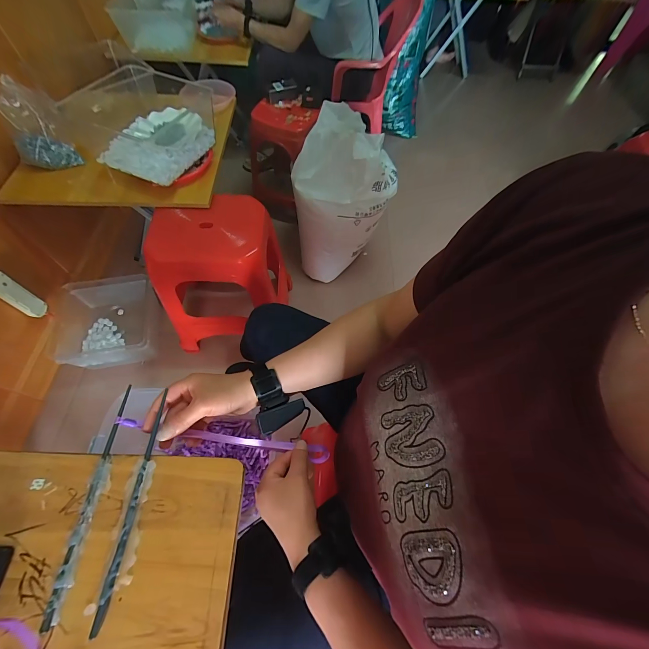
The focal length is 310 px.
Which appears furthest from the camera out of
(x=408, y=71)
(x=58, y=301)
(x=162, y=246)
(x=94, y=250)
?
(x=408, y=71)

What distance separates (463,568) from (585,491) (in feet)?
0.281

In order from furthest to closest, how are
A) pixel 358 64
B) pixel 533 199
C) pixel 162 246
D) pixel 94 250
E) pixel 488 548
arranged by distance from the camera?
pixel 358 64 → pixel 94 250 → pixel 162 246 → pixel 533 199 → pixel 488 548

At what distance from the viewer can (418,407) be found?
9.41 inches

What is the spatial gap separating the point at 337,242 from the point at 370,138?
0.399m

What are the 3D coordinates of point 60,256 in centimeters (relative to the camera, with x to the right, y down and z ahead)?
(-97.9, -25.2, 114.7)

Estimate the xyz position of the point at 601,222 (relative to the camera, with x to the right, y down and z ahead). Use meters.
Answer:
(0.162, -0.059, 0.181)

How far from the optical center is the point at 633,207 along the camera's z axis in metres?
0.173

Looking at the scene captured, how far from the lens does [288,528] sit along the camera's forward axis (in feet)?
1.161

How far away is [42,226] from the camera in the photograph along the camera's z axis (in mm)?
1050

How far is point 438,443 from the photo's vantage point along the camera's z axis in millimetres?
222

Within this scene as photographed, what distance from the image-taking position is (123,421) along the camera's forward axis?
1.265 ft

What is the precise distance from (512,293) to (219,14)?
203.5 cm

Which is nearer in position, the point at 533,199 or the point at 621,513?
the point at 621,513

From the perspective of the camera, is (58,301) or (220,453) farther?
(58,301)

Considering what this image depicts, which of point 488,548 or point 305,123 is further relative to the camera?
point 305,123

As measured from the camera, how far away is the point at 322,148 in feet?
3.365

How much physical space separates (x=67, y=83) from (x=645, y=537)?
199.1 cm

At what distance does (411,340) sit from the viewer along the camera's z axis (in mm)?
270

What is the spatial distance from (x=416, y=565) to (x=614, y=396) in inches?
6.35

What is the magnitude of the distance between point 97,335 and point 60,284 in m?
0.242

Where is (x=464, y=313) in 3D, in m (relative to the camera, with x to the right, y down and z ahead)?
(0.104, -0.008, 0.231)

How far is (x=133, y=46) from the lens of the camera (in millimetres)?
1440
